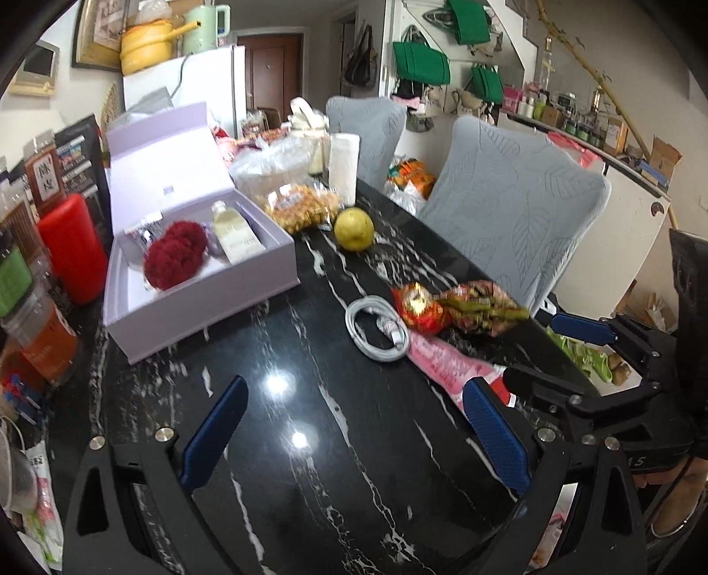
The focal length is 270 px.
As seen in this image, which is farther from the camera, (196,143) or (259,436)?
(196,143)

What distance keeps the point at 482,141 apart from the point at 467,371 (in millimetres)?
598

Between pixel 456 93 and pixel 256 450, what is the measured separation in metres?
2.674

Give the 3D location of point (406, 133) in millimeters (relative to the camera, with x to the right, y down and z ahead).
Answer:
(439, -1344, 1879)

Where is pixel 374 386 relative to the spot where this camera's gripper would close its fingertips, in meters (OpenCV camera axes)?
(0.019, 0.040, 0.093)

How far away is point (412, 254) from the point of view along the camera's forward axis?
373 millimetres

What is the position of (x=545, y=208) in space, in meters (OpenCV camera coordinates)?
(0.398, -0.186, 0.435)

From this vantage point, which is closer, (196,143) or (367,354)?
(367,354)

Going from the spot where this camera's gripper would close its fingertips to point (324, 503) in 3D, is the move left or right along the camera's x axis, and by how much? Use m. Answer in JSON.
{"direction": "left", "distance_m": 0.019}

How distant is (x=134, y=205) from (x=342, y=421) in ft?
1.449

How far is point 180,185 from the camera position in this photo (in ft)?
1.176

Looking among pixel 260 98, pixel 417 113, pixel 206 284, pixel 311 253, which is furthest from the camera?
pixel 260 98

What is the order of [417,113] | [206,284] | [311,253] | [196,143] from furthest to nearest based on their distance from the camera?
1. [417,113]
2. [196,143]
3. [311,253]
4. [206,284]

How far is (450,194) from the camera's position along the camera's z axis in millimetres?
630

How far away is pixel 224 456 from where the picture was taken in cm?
16.7

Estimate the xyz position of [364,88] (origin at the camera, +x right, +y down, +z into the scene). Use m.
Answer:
(0.104, -1.753, 1.758)

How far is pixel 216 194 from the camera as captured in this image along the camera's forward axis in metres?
0.380

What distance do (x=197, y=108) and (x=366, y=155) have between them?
48.5 cm

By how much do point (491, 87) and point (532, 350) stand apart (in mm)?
2482

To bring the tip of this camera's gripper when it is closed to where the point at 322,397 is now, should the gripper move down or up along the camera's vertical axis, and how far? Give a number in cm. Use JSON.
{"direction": "down", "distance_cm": 4.7}

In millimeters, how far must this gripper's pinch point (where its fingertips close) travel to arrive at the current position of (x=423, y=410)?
113

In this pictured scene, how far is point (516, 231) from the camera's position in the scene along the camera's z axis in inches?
19.48

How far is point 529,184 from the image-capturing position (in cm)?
46.4

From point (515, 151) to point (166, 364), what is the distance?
0.753 metres

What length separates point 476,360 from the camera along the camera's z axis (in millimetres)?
234

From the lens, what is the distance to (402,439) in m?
0.189
